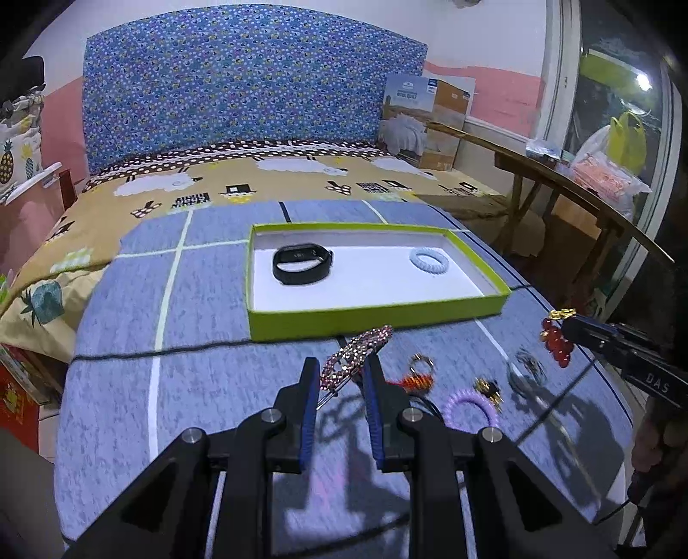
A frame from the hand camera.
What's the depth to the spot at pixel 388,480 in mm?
Looks like 134 mm.

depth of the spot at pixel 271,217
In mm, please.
Its depth is about 383 mm.

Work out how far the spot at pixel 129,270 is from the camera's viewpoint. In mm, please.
The depth is 248 mm.

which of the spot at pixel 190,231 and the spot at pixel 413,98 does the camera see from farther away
The spot at pixel 413,98 is the more distant one.

